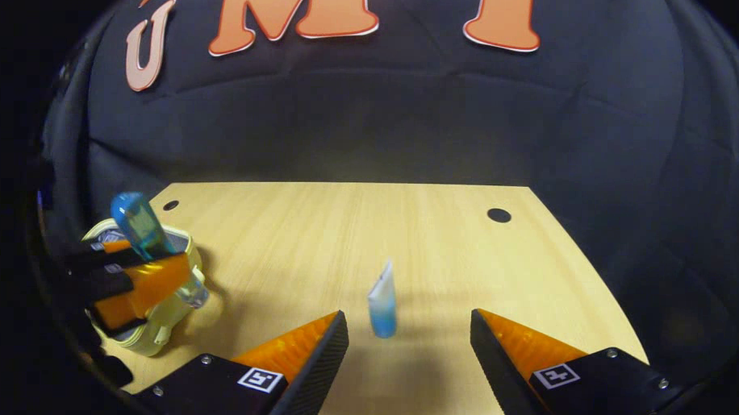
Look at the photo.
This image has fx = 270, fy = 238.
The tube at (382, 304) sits 262 mm from the camera.
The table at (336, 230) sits 504 mm from the camera.
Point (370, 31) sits 380 mm from the camera.
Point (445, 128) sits 525 mm from the camera.
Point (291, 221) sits 532 mm from the camera.
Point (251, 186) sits 676 mm from the camera.
